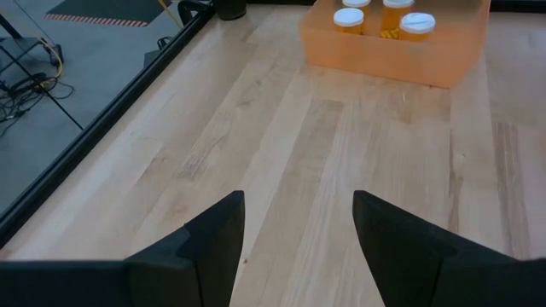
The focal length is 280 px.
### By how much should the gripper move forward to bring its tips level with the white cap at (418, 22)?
33 cm

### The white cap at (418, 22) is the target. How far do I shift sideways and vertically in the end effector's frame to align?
19 cm to the right, 10 cm up

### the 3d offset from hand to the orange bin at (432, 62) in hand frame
20 cm to the right, 5 cm up, 30 cm forward

